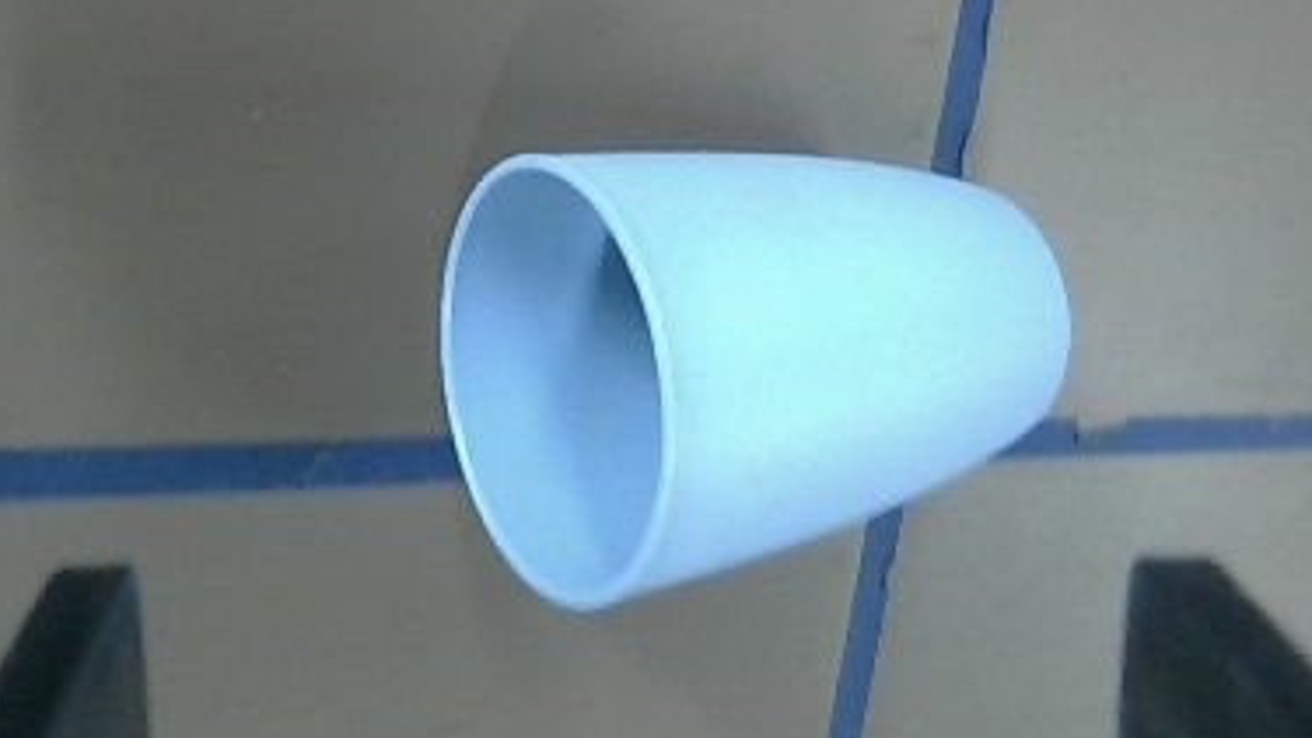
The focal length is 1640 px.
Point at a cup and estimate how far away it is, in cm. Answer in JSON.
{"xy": [718, 351], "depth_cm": 26.1}
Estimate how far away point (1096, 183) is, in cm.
38.7
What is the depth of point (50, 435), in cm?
29.5
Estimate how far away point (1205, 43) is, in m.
0.391
